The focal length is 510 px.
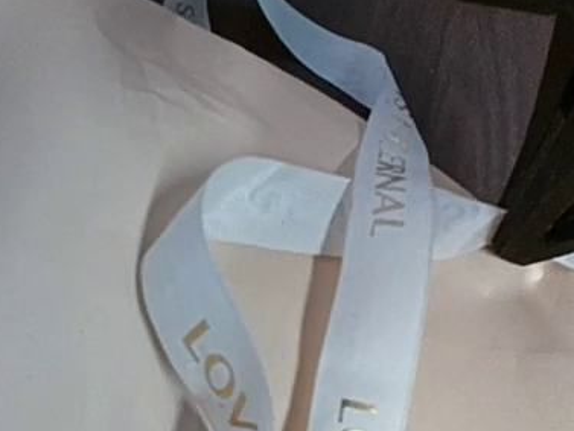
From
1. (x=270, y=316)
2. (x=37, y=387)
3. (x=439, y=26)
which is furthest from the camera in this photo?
(x=439, y=26)

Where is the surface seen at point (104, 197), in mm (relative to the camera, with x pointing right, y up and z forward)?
(-52, 6, 139)

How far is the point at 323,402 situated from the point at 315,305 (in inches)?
1.15

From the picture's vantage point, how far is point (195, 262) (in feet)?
0.41

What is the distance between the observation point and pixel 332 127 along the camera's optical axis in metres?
0.18

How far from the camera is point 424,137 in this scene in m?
0.21

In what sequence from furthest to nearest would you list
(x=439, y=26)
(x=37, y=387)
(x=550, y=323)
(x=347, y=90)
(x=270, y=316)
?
(x=439, y=26) → (x=347, y=90) → (x=550, y=323) → (x=270, y=316) → (x=37, y=387)

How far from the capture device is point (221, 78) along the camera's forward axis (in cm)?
17.3

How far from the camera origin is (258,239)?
0.466 ft

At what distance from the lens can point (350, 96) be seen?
214mm

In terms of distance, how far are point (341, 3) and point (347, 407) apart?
196 millimetres

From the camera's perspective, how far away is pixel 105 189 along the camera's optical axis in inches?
5.52

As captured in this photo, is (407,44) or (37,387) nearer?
(37,387)

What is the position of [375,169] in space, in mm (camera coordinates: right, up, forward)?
(27, 14, 154)

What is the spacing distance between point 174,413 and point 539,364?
123 mm

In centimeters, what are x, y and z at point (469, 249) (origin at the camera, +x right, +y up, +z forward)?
(5.7, -0.9, 15.4)

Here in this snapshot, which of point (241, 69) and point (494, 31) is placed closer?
point (241, 69)

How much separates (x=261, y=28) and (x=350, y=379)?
168mm

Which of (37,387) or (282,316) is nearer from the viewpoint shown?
(37,387)

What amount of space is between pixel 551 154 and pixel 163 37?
132 millimetres

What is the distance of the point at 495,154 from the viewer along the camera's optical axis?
0.21 meters

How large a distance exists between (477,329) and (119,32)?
15.6 centimetres

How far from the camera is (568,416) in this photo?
15.2 cm
